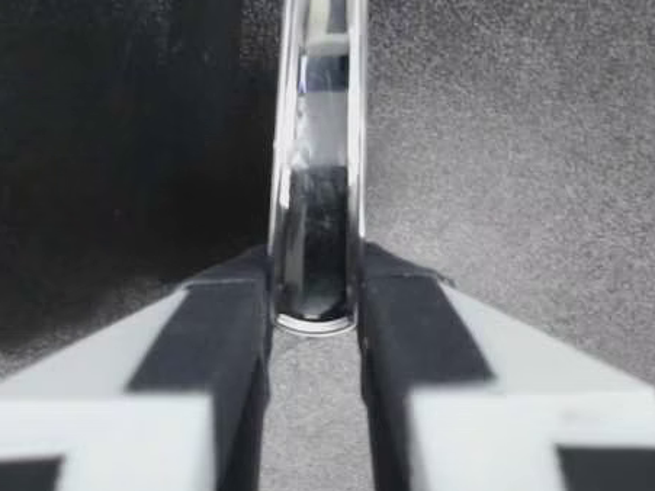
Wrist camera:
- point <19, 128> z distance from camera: 0.157 m.
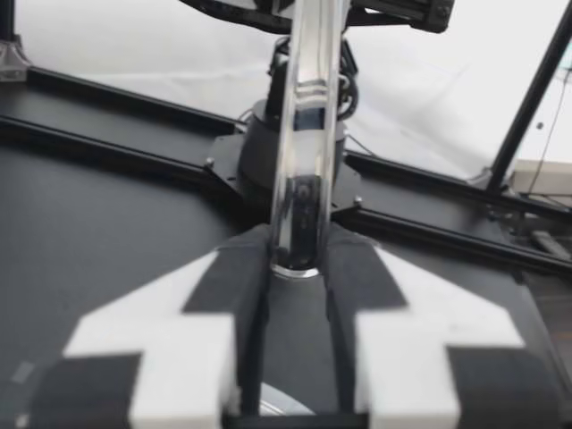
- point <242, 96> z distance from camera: 0.980 m.
